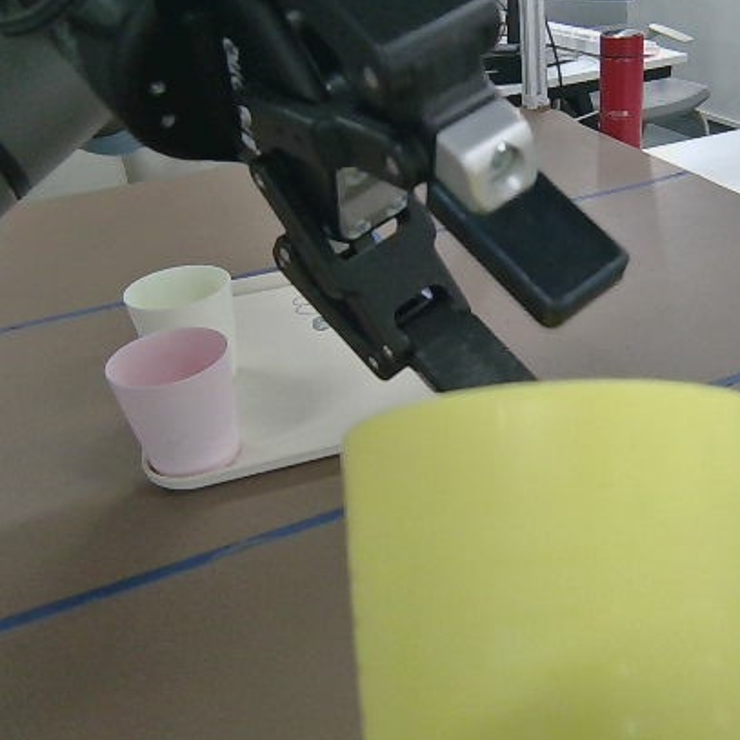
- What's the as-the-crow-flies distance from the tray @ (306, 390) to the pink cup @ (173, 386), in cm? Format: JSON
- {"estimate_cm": 14.6}
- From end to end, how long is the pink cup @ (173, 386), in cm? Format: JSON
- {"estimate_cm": 9.7}
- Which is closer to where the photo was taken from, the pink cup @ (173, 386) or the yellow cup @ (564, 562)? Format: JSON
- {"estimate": "yellow cup"}
